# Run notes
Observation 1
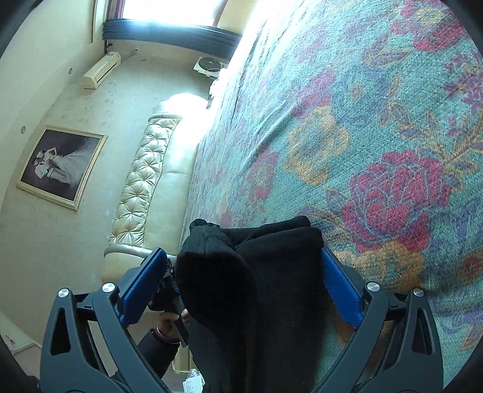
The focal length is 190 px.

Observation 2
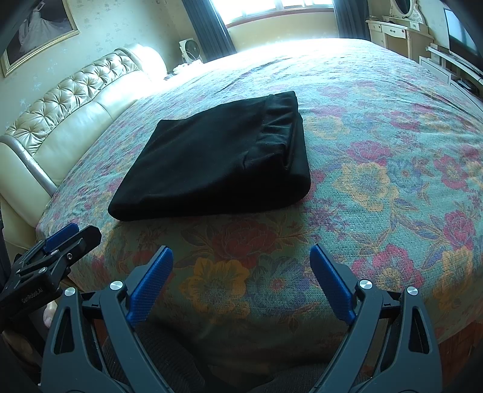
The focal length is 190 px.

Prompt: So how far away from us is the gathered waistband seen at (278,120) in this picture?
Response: 218 mm

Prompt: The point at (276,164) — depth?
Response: 171 mm

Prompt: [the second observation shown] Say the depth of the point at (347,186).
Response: 193 mm

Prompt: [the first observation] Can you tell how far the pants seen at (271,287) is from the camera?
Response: 104 mm

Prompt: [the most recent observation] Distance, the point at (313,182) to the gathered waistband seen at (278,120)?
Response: 88 mm

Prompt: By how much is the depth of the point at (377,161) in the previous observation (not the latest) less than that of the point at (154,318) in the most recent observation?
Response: 83 mm

